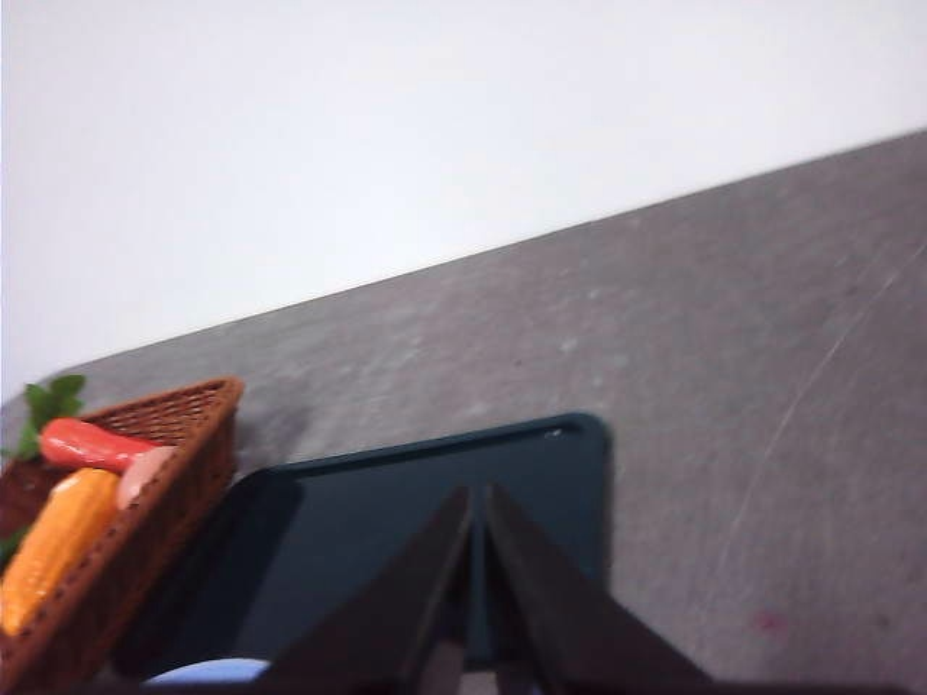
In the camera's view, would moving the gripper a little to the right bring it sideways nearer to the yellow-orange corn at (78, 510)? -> no
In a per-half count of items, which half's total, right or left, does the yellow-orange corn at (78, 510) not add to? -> right
